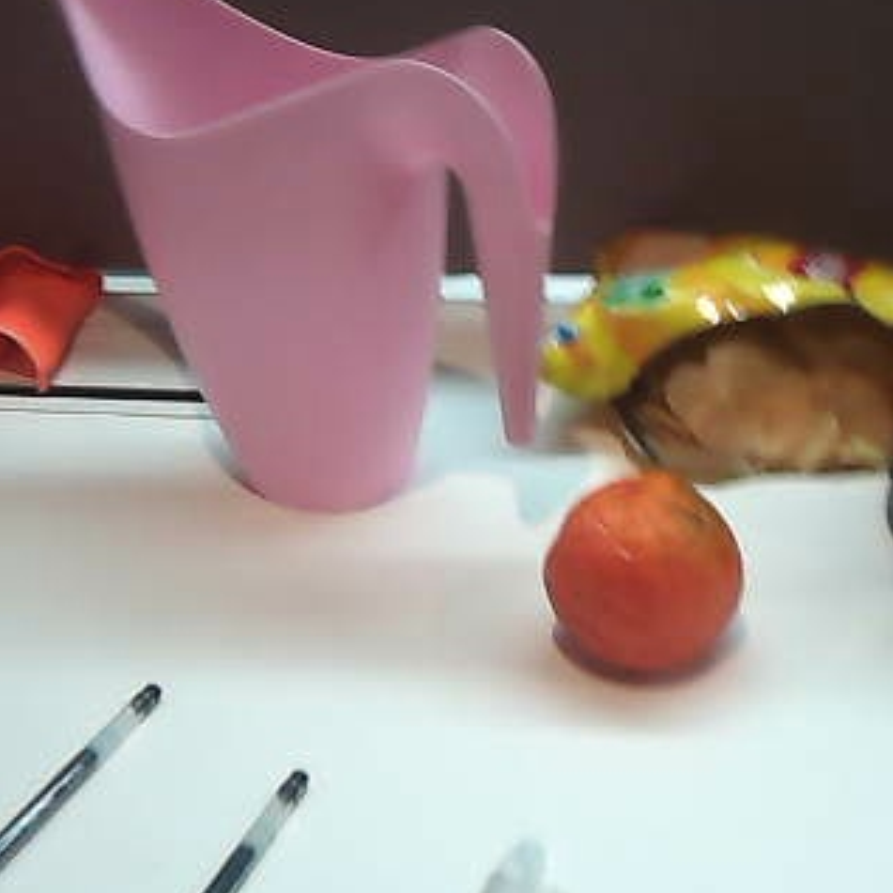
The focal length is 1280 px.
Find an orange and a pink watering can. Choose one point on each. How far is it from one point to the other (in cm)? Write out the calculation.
Orange: pixel (643, 559), depth ≈ 45.0 cm
Pink watering can: pixel (283, 164), depth ≈ 47.2 cm
Gap in the image plane ≈ 19.5 cm
Depth gap = 47.2 - 45.0 = 2.2 cm
Distance = √(gap in the image plane² + depth gap²) = √(19.5² + 2.2²) = 19.6 cm
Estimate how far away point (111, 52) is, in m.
0.556
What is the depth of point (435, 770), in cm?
45.0
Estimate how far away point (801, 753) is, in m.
0.447
